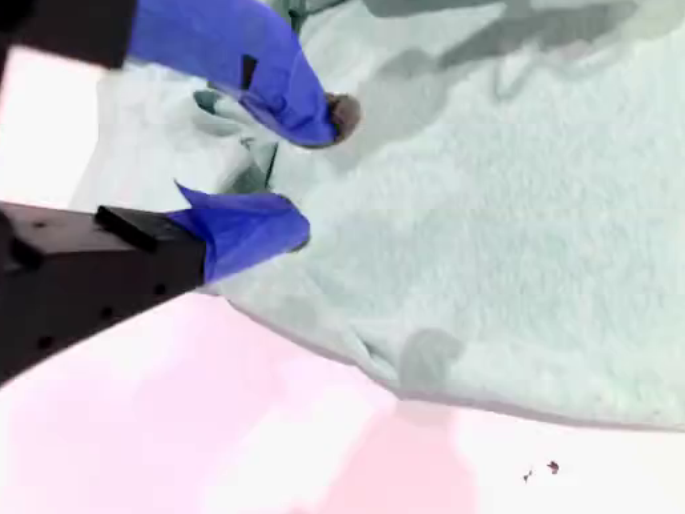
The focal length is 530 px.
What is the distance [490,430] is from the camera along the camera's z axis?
0.13 m

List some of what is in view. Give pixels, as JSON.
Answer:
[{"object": "tshirt", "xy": [536, 239]}, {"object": "table", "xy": [232, 493]}]

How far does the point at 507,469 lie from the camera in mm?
126

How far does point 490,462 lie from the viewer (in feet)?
0.42

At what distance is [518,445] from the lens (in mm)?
126
